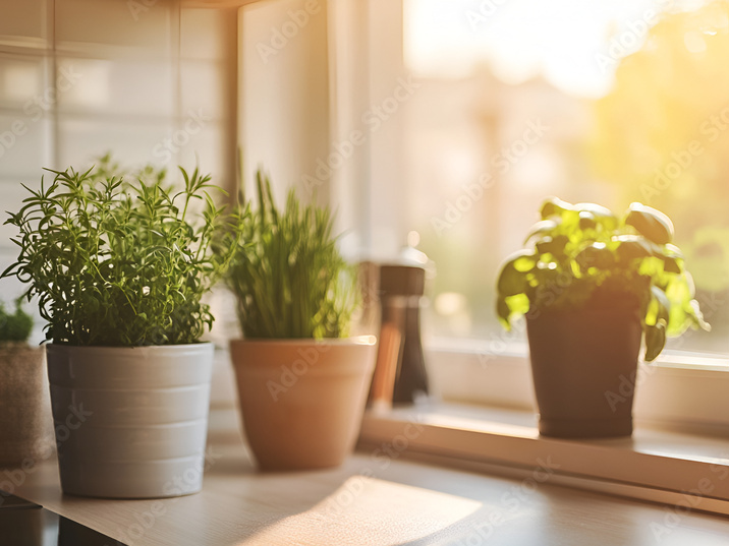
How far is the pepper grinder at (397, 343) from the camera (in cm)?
139.6
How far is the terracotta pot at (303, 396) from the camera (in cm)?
114.6
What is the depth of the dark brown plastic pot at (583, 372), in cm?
105.0
